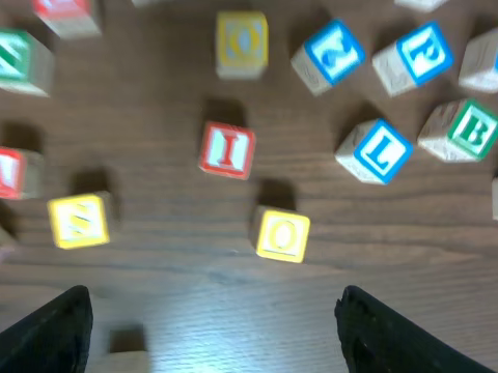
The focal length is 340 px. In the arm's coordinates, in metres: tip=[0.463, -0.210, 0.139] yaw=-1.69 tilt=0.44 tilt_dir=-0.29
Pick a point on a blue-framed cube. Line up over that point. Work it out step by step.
Blue-framed cube: at (330, 55)
Where the gripper would land: (194, 228)
Gap right in the picture ~ 0.082 m
Gap up in the picture ~ 0.114 m
Picture right, in the arm's axes = (cos(yaw), sin(yaw)) = (cos(-1.69), sin(-1.69)) = (-0.119, -0.993)
Picture up, in the arm's axes = (-sin(yaw), cos(yaw)) = (0.993, -0.119)
Move = gap right * picture right + gap up * picture up = 0.082 * (-0.119, -0.993) + 0.114 * (0.993, -0.119) = (0.103, -0.095) m
Goal = tip + move = (0.463, -0.210) + (0.103, -0.095) = (0.566, -0.305) m
Length of the move = sqrt(0.103**2 + (-0.095)**2) = 0.140 m
Lined up already (within 0.02 m)? 0.140 >= 0.02, so no
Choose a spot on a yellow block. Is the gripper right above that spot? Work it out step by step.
Yellow block: at (77, 211)
Where the gripper would land: (194, 228)
Gap right in the picture ~ -0.072 m
Gap up in the picture ~ 0.015 m
Picture right, in the arm's axes = (cos(yaw), sin(yaw)) = (cos(-1.69), sin(-1.69)) = (-0.119, -0.993)
Picture up, in the arm's axes = (-sin(yaw), cos(yaw)) = (0.993, -0.119)
Move = gap right * picture right + gap up * picture up = -0.072 * (-0.119, -0.993) + 0.015 * (0.993, -0.119) = (0.023, 0.070) m
Goal = tip + move = (0.463, -0.210) + (0.023, 0.070) = (0.486, -0.140) m
Length of the move = sqrt(0.023**2 + 0.070**2) = 0.074 m
Lined up (within 0.02 m)? 0.074 >= 0.02, so no
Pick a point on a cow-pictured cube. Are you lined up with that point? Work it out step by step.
Cow-pictured cube: at (462, 128)
Where the gripper would land: (194, 228)
Gap right in the picture ~ 0.172 m
Gap up in the picture ~ 0.070 m
Picture right, in the arm's axes = (cos(yaw), sin(yaw)) = (cos(-1.69), sin(-1.69)) = (-0.119, -0.993)
Picture up, in the arm's axes = (-sin(yaw), cos(yaw)) = (0.993, -0.119)
Move = gap right * picture right + gap up * picture up = 0.172 * (-0.119, -0.993) + 0.070 * (0.993, -0.119) = (0.049, -0.179) m
Goal = tip + move = (0.463, -0.210) + (0.049, -0.179) = (0.512, -0.389) m
Length of the move = sqrt(0.049**2 + (-0.179)**2) = 0.186 m
Lined up (within 0.02 m)? 0.186 >= 0.02, so no
